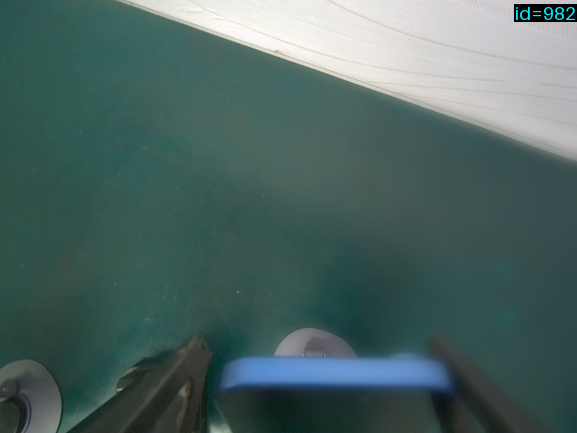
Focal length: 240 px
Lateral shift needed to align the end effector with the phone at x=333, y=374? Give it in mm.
right 6 mm

